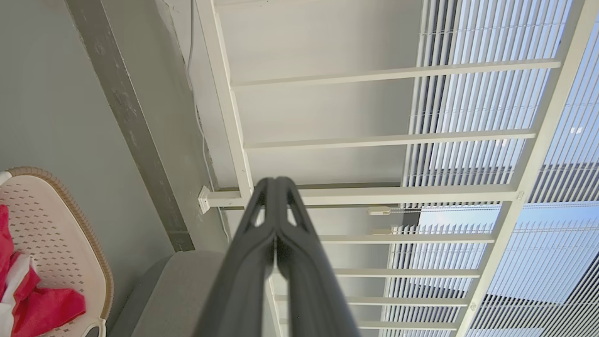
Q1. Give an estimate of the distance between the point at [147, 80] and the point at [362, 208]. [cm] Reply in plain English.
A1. The distance of the point at [147, 80] from the point at [362, 208] is about 89.2 cm.

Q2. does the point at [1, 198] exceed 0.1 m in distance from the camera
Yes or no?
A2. yes

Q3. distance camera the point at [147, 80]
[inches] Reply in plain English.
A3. The camera sees the point at [147, 80] at a depth of 28.3 in.

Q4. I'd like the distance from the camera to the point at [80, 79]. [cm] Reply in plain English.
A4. The point at [80, 79] lies at roughly 59.0 cm from the camera.

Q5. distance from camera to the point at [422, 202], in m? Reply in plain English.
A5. The estimated depth of the point at [422, 202] from the camera is 1.003 m.

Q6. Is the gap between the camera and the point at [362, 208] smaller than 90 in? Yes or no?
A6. yes

